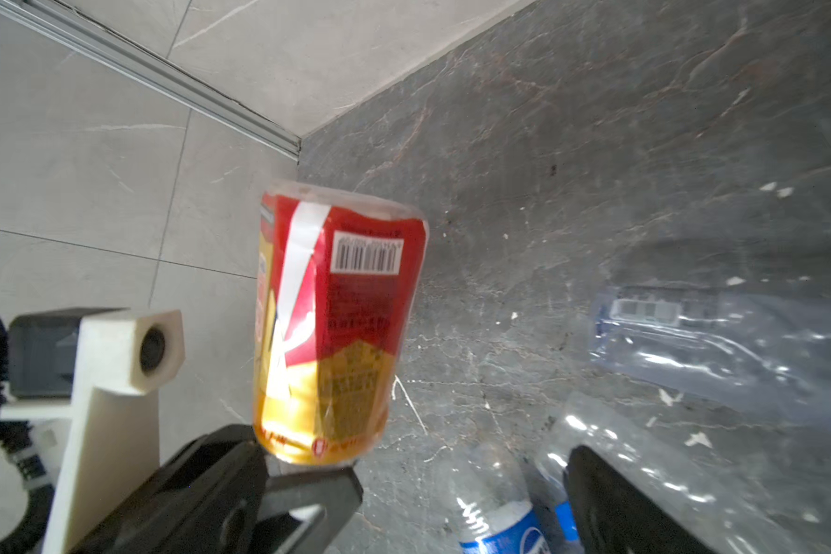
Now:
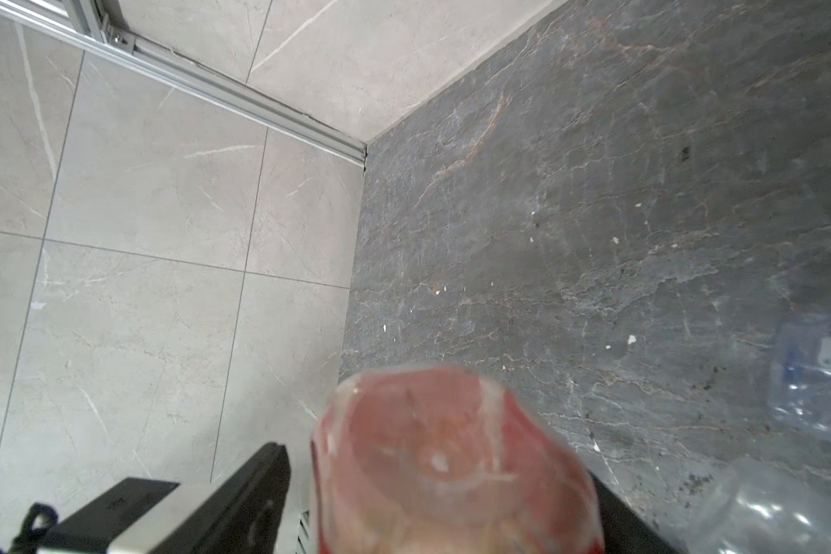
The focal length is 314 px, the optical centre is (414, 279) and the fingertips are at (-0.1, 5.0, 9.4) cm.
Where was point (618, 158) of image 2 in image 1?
[510, 170]
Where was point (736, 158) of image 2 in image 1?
[583, 176]
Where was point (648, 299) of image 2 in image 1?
[526, 283]
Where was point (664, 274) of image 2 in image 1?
[537, 263]
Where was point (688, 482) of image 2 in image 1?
[547, 422]
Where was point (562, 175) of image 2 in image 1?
[470, 181]
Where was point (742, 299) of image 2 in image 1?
[583, 281]
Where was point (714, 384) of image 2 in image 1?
[565, 346]
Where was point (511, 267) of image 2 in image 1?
[428, 259]
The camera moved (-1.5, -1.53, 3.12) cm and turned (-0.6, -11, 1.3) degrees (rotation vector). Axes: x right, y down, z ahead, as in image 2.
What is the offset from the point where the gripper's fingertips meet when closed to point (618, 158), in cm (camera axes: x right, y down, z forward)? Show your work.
Same point in image 1: (510, 170)
Lens distortion: small
With the camera's turn undone = (510, 170) rotated by (0.6, 11, -1.3) degrees = (579, 154)
Parallax in x = 579 - 618 = -39 px
Pixels from centre = 579 - 414 = 165 px
Depth = (focal length * move right - pixels from centre * move ahead) / parallax = (314 * (-1.5) - 165 * 3.12) / (-39) = (-471 - 514.8) / (-39) = -985.8 / (-39) = 25.3 cm
Right of the camera ≈ 16.5 cm
Down from the camera ≈ -9.2 cm
Offset = (right, down, depth) - fingertips = (16.5, -9.2, 25.3) - (-0.1, 5.0, 9.4) = (16.6, -14.2, 15.9) cm
Between the fingers? no
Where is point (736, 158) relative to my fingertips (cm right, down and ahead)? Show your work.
Same point in image 1: (583, 176)
Lens distortion: small
With the camera's turn undone = (583, 176) rotated by (0.6, 11, -1.3) degrees = (669, 153)
Parallax in x = 669 - 736 = -67 px
Pixels from centre = 669 - 414 = 255 px
Depth = (focal length * move right - pixels from centre * move ahead) / parallax = (314 * (-1.5) - 255 * 3.12) / (-67) = (-471 - 795.6) / (-67) = -1266.6 / (-67) = 18.9 cm
Right of the camera ≈ 19.4 cm
Down from the camera ≈ -6.9 cm
Offset = (right, down, depth) - fingertips = (19.4, -6.9, 18.9) - (-0.1, 5.0, 9.4) = (19.5, -11.9, 9.5) cm
Between the fingers? no
